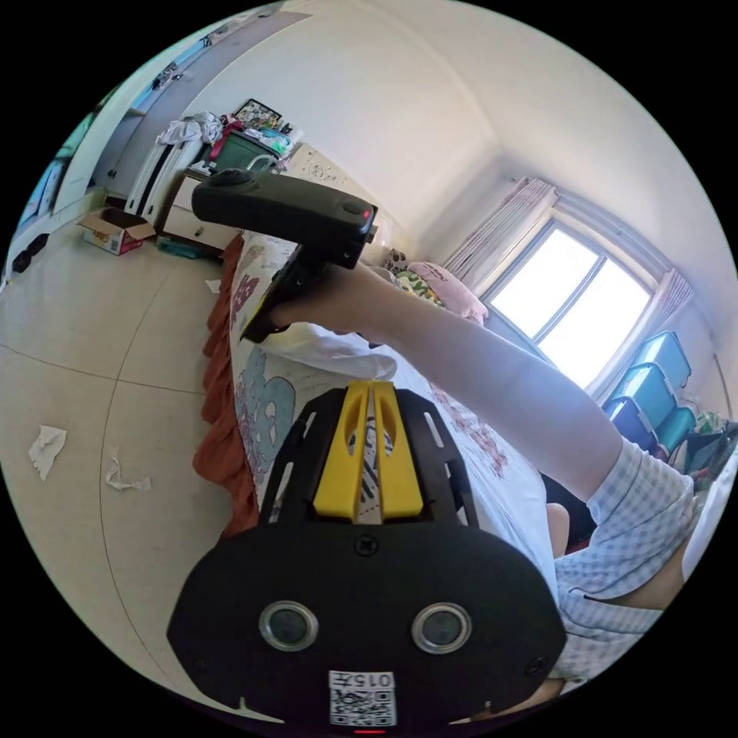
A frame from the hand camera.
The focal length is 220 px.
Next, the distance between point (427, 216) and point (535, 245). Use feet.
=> 4 feet.
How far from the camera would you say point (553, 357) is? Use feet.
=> 5 feet.
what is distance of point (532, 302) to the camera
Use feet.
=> 6 feet.
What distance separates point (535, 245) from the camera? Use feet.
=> 6 feet.
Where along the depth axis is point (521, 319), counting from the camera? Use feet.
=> 6 feet.
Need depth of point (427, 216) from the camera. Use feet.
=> 7 feet.
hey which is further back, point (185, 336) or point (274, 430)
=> Point (185, 336).
